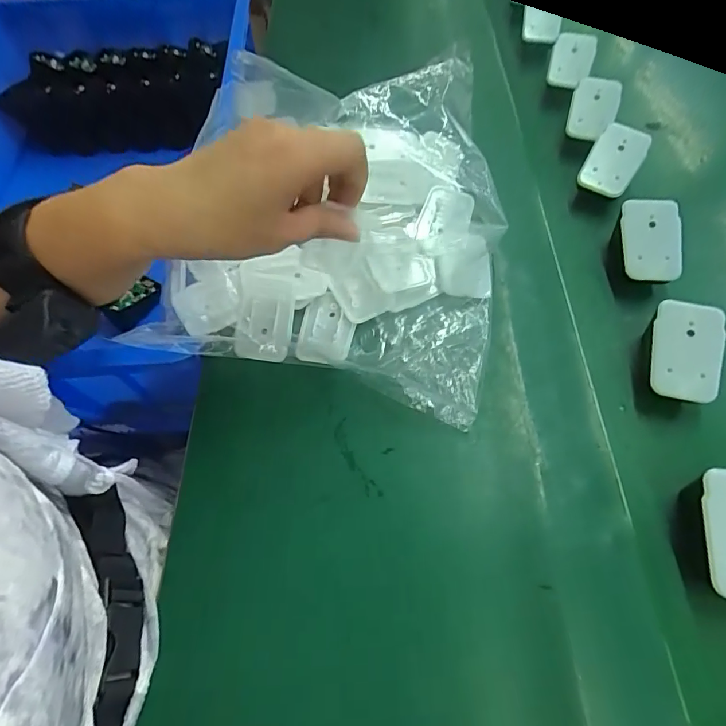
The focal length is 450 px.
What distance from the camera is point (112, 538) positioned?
29.8 centimetres

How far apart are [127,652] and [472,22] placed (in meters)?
0.591

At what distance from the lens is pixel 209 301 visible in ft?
1.182

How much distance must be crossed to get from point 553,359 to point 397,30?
27.7 centimetres

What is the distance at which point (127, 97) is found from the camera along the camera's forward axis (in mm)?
631

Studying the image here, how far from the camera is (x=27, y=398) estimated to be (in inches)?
8.25

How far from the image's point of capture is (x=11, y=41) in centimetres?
59.6

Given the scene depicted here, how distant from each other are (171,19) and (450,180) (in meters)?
0.523

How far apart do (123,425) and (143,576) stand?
0.212 m

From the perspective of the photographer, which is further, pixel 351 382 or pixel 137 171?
pixel 351 382

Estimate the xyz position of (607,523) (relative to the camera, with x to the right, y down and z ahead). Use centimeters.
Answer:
(15.2, 10.0, 28.4)

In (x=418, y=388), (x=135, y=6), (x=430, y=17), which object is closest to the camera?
(x=418, y=388)

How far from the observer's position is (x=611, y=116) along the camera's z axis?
425mm

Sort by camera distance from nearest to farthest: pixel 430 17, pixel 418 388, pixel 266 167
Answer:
pixel 266 167 → pixel 418 388 → pixel 430 17

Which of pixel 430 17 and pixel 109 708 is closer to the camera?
pixel 109 708

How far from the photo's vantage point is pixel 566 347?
34.4cm

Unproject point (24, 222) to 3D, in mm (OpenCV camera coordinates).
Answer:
(-185, -77, 248)

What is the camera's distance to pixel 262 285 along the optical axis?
0.364 m

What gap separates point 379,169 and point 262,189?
0.660ft

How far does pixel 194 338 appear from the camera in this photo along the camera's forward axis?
1.142ft

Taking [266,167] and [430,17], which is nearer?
[266,167]

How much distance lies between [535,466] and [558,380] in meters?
0.071

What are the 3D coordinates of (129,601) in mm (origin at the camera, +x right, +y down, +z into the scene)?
(-140, 143, 274)
